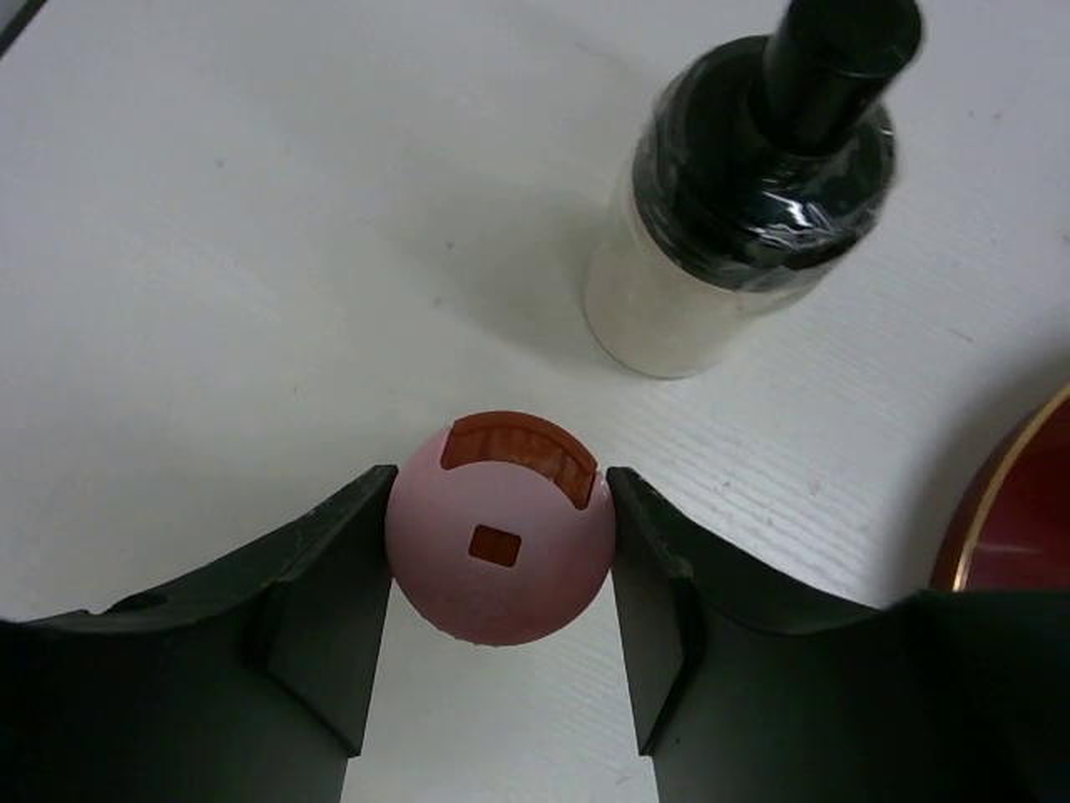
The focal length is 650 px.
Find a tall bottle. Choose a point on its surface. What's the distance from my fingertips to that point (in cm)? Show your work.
Where the fingertips would meet: pixel (501, 483), depth ≈ 14.9 cm
Tall bottle: pixel (759, 171), depth ≈ 13.9 cm
Ahead = object depth − fingertip depth = 13.9 − 14.9 = -1.0 cm
Right of the fingertips ≈ 5.6 cm
Down from the fingertips ≈ -6.8 cm
Total distance = √(ahead² + right² + down²) = √((-1.0)² + 5.6² + (-6.8)²) = 8.9 cm
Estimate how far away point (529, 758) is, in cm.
22.5
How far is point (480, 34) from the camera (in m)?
0.274
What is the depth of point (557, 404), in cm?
24.7
